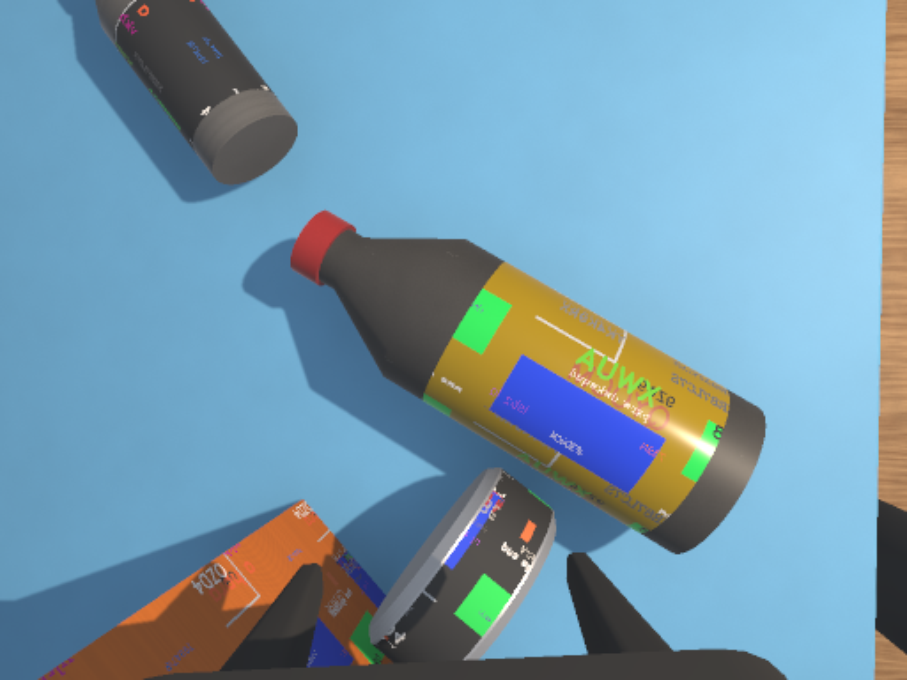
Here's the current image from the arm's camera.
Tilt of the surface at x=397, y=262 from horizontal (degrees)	37
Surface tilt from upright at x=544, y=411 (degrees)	74
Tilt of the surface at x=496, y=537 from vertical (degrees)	48
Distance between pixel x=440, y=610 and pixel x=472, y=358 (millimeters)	88
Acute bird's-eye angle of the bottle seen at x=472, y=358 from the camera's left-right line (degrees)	31
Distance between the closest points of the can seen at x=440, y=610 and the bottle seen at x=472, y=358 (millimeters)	7
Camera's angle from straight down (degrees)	7
